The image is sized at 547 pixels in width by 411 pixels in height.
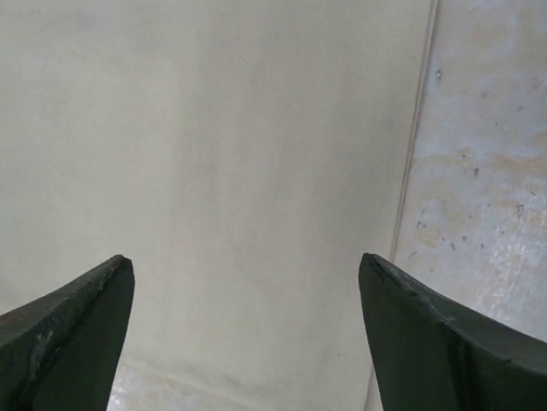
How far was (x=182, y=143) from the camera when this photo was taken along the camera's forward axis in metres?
0.30

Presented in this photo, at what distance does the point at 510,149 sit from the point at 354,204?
0.09m

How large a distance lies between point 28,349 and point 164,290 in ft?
0.82

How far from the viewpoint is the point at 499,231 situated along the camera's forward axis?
25.9cm

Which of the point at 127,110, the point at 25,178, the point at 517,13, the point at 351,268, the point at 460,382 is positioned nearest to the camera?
the point at 460,382

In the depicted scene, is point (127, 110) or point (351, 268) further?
point (127, 110)

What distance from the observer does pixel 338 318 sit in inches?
11.45

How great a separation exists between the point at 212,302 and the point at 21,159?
18.1 cm

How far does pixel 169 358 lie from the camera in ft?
1.08

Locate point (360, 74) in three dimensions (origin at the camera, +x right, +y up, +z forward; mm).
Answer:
(49, 75, 267)

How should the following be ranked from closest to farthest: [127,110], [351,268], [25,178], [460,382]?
[460,382] → [351,268] → [127,110] → [25,178]

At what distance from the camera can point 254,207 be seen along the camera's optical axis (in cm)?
29.6

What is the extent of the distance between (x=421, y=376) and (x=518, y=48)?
0.21m

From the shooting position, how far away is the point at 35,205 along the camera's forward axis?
1.134 feet

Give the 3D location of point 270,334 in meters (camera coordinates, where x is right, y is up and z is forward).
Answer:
(-0.002, -0.084, 0.305)

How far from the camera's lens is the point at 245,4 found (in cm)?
27.9

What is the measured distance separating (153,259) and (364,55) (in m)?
0.19

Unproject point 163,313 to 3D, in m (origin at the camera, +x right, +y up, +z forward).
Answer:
(-0.078, -0.076, 0.326)

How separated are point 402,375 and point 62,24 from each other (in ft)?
1.05

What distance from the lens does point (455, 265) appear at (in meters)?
0.27

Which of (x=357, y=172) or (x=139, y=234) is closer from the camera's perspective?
(x=357, y=172)

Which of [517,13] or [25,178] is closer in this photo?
[517,13]

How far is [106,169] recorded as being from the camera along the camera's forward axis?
323 mm
